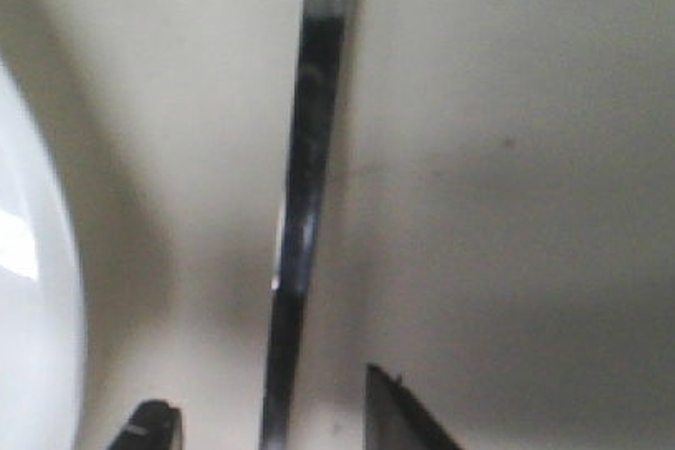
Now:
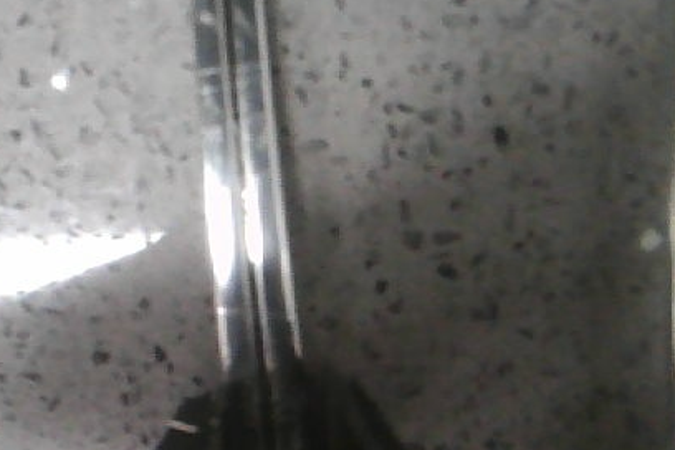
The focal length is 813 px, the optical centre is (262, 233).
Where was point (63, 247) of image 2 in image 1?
out of view
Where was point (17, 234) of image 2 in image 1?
out of view
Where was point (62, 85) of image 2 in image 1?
out of view
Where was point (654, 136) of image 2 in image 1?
out of view
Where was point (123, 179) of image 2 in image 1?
out of view
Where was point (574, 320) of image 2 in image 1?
out of view
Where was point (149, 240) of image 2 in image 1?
out of view
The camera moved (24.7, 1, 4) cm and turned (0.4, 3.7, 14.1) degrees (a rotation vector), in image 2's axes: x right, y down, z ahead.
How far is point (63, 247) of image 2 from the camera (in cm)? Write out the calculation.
Match in image 1: out of view, so can't triangulate
Estimated depth ≈ 11.9 cm
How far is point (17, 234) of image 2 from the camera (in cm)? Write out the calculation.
Match in image 1: out of view, so can't triangulate
Estimated depth ≈ 11.9 cm
